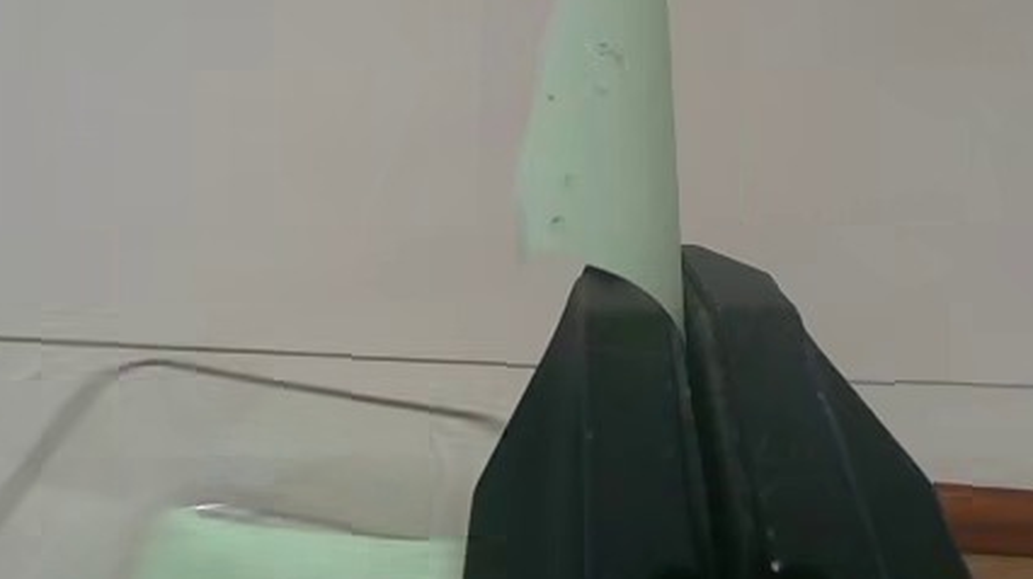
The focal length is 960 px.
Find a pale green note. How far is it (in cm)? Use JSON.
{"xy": [597, 163], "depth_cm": 10.2}
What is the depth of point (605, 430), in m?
0.068
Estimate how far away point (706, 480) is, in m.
0.068
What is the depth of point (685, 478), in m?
0.065
